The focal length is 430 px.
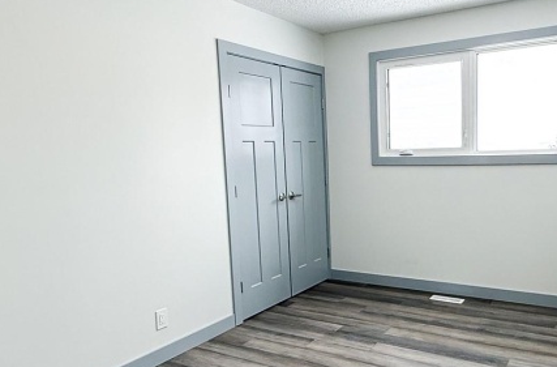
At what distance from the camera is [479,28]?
10.9 ft

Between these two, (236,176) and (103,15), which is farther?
(236,176)

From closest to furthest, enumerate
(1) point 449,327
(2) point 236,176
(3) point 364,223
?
1. (1) point 449,327
2. (2) point 236,176
3. (3) point 364,223

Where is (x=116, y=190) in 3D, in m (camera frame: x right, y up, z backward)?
(-0.90, -0.05, -2.82)

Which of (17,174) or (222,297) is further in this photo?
(222,297)

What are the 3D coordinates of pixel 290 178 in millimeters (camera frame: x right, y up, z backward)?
(161, 43, -4042)

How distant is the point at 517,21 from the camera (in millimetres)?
3135

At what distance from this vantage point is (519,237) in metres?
3.20

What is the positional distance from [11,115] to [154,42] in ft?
3.15

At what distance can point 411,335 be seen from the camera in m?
2.94

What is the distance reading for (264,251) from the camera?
12.4 feet

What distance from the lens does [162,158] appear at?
3066 mm

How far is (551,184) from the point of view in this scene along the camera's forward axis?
9.94 feet

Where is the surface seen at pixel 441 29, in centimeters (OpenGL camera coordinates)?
(145, 134, -356)

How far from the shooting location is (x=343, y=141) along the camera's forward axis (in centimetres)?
430

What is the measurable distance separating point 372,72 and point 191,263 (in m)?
2.34

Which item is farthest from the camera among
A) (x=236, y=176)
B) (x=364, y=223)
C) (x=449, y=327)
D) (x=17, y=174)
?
(x=364, y=223)

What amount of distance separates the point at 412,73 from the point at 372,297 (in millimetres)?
2125

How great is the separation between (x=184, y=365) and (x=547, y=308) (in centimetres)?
277

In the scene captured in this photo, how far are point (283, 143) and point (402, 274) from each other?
169 cm

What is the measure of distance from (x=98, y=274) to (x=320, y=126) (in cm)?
246

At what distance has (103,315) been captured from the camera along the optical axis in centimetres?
274
